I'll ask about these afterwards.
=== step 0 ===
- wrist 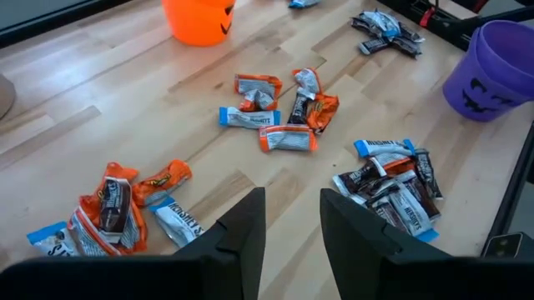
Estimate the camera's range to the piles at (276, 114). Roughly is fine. ~414 mm
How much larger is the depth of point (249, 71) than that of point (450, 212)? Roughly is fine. ~87 mm
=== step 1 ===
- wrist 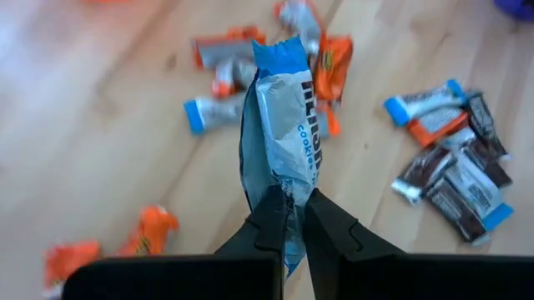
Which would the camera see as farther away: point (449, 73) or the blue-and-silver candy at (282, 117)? Point (449, 73)
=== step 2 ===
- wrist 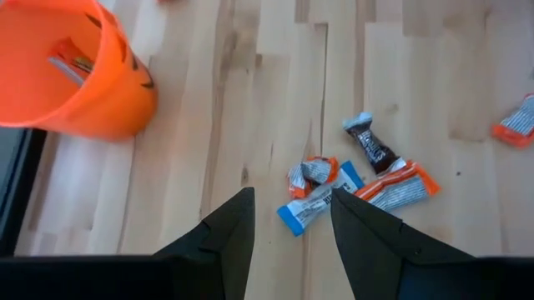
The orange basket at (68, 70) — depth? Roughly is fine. ~300 mm
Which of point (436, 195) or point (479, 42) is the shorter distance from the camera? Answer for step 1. Point (436, 195)
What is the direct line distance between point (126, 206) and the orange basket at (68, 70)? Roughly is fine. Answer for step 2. ~167 mm
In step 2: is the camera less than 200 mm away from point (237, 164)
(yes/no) No
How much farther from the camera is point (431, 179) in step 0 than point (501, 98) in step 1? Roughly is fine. 67 mm
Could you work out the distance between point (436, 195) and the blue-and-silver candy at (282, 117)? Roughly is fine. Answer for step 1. ~248 mm
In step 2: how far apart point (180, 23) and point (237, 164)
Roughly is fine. ~215 mm
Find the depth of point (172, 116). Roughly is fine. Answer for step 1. ~269 mm
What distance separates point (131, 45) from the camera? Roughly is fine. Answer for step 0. ~462 mm
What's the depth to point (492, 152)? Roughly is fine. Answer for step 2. ~274 mm
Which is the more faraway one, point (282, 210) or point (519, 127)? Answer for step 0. Point (519, 127)
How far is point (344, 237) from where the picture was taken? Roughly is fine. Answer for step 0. ~79 mm
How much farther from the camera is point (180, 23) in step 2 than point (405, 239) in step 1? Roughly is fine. 99 mm
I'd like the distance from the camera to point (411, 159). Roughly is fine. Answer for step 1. ~287 mm
